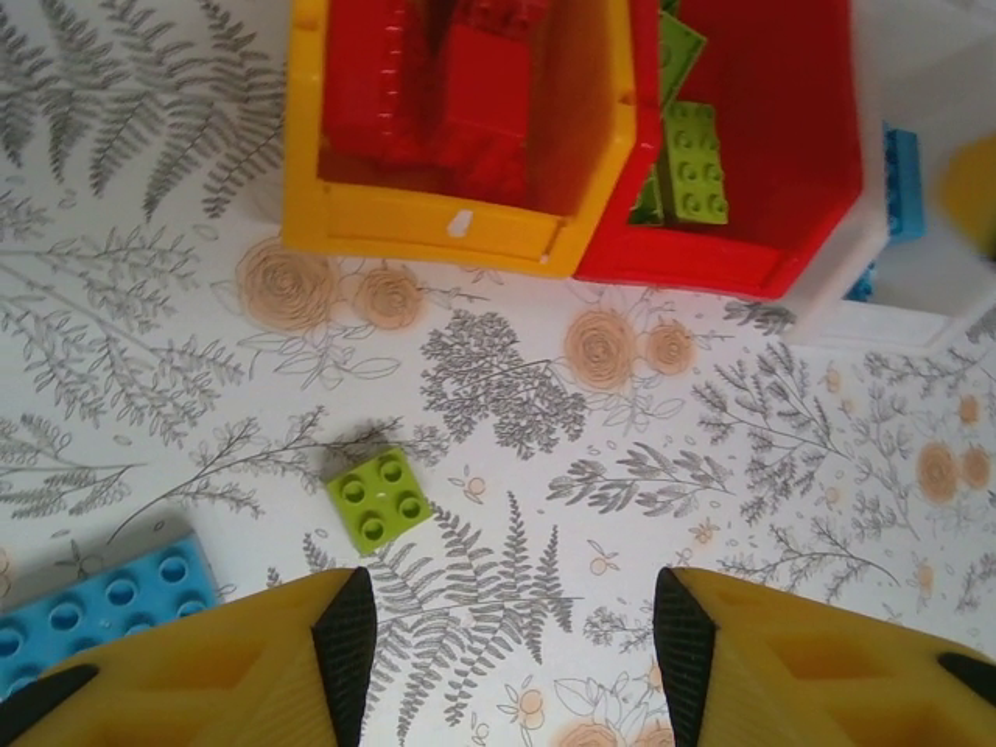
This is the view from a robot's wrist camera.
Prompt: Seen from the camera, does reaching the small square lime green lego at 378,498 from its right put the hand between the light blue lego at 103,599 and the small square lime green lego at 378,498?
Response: no

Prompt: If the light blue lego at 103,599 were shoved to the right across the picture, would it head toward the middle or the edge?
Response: the middle

